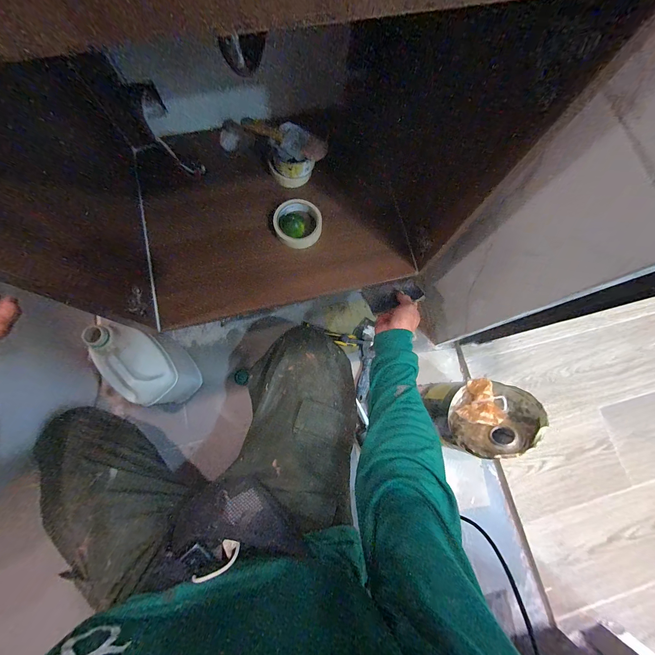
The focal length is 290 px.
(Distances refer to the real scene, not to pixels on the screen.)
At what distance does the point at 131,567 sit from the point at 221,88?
84.8cm

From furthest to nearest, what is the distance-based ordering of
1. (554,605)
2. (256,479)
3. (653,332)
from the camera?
(653,332), (554,605), (256,479)

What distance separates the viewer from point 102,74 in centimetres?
46.0

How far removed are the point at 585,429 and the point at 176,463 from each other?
3.315 feet

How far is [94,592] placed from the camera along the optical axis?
15.69 inches

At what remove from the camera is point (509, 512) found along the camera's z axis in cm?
70.0

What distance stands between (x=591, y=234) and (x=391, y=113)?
37.1 centimetres

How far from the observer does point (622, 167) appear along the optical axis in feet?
0.98

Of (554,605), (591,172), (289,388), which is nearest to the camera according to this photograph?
(591,172)

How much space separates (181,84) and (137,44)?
0.08 metres

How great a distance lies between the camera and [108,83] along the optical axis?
47.2cm

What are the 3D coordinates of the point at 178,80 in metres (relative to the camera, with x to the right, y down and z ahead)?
(-0.278, -0.459, 0.543)

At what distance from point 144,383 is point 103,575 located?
10.70 inches

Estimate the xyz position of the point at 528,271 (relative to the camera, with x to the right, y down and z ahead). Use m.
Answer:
(0.309, -0.086, 0.447)

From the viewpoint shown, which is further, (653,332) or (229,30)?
(653,332)

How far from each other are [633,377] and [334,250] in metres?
0.86

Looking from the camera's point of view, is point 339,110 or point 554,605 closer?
point 339,110

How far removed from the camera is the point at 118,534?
437mm

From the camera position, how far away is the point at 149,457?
0.52 meters

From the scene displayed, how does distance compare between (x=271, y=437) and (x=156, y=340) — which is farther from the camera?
(x=156, y=340)

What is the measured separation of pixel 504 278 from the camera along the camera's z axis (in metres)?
0.50

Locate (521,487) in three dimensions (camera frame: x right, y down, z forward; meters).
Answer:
(0.469, 0.387, 0.705)

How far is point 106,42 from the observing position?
0.44 metres
